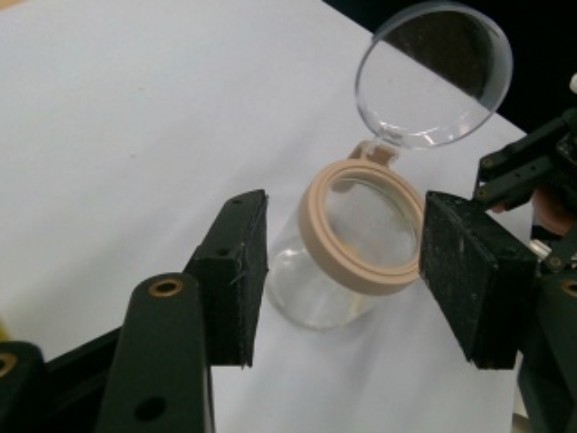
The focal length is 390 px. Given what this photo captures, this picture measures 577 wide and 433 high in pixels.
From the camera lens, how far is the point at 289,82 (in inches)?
15.41

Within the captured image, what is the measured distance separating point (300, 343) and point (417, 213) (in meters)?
0.115

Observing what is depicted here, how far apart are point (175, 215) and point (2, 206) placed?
0.334ft

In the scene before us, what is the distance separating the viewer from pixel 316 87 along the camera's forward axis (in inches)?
15.78

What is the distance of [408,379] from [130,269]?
0.667 feet

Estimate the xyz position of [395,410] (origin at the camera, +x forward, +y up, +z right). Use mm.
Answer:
(259, -131, 72)

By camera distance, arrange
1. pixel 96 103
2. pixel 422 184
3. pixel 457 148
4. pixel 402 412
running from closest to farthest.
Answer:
pixel 402 412, pixel 96 103, pixel 422 184, pixel 457 148

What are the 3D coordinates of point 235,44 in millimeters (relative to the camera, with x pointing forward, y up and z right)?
(393, 172, -53)

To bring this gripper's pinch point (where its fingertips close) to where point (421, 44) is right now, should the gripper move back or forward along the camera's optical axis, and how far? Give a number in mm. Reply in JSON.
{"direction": "forward", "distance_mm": 86}

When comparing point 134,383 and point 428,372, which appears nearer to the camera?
point 134,383

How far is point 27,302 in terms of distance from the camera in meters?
0.225

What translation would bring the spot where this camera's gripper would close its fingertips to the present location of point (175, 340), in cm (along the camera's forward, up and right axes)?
(-5.1, -1.7, -3.2)

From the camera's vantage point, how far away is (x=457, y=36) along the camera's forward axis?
7.59 inches

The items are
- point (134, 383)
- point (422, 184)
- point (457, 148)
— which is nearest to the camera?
point (134, 383)

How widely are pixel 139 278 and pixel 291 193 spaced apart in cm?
13.3

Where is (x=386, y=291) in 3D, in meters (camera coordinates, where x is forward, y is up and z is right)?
(0.203, -0.039, 0.052)

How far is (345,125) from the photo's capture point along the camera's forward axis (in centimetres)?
38.6

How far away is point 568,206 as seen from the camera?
0.245 meters

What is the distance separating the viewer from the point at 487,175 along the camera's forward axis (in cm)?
24.6

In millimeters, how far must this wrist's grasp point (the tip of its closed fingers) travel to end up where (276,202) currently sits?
205

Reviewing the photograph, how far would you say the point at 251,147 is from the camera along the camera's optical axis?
333mm

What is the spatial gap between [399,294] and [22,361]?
282mm

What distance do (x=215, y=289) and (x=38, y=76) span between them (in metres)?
0.309

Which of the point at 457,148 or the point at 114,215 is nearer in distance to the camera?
the point at 114,215

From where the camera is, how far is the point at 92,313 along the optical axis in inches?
9.15

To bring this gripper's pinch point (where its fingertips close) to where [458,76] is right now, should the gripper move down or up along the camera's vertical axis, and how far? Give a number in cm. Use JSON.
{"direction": "up", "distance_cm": 7.8}

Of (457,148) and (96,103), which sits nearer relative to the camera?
(96,103)
